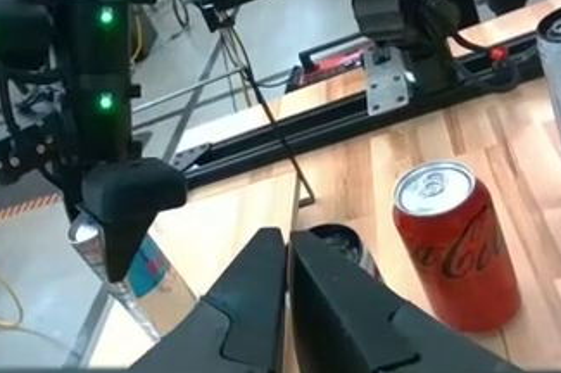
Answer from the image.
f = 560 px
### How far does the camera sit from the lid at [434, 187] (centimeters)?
38 cm

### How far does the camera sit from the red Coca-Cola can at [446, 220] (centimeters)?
36 cm

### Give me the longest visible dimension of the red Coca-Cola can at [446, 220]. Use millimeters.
128 mm

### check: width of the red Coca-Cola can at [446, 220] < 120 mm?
yes

